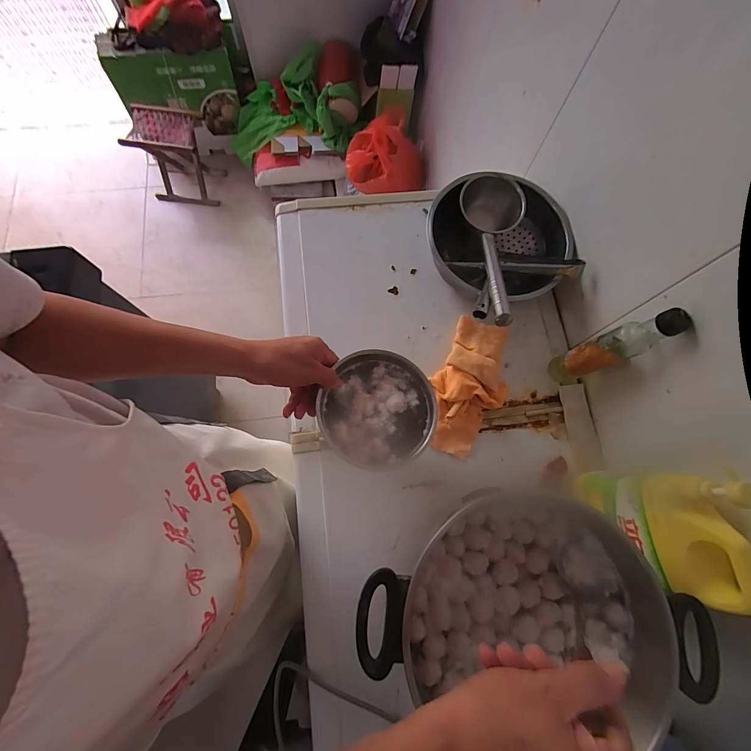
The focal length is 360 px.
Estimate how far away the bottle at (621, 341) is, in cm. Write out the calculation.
Opposite edges: (550, 377), (688, 313)
True span: about 23.4 cm
Span in pixels = sqrt((688 - 550)^2 + (377 - 313)^2) = 152 px
Depth = focal length * true span / span in pixels = 360 * 23.4 / 152 = 55.4 cm
